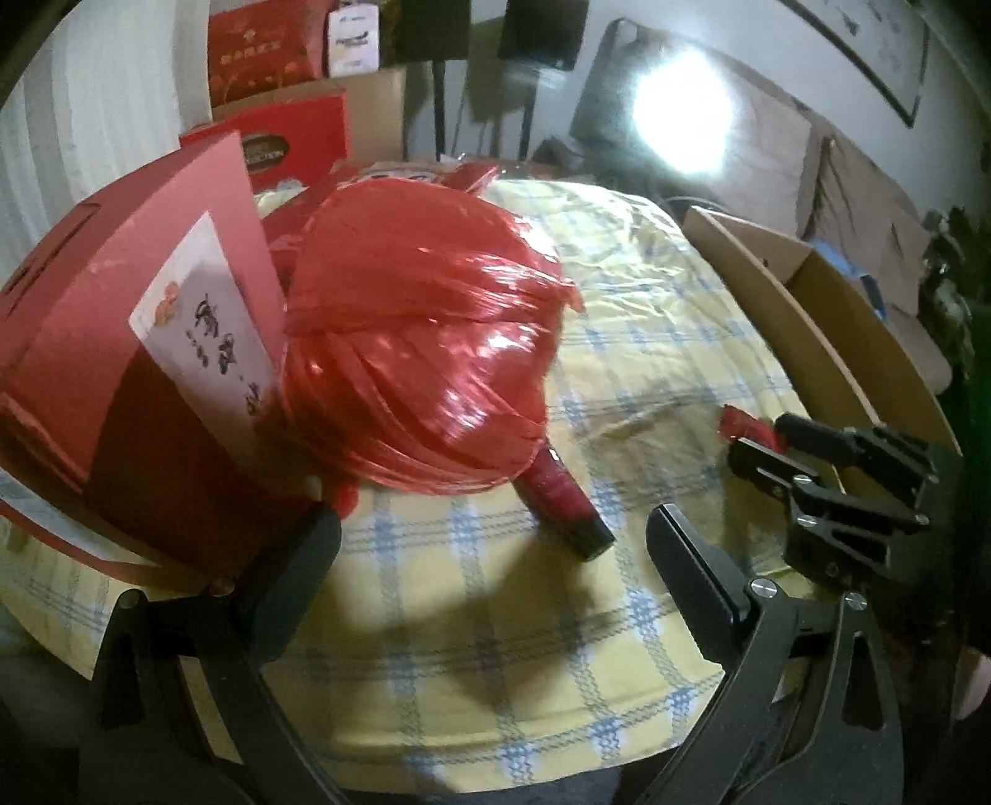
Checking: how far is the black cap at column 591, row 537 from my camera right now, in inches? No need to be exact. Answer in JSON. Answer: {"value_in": 5}
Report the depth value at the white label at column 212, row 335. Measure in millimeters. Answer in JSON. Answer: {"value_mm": 83}
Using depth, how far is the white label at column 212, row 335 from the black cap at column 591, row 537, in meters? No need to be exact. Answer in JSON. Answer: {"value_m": 0.14}
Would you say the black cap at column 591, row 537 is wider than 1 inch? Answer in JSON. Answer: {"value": false}
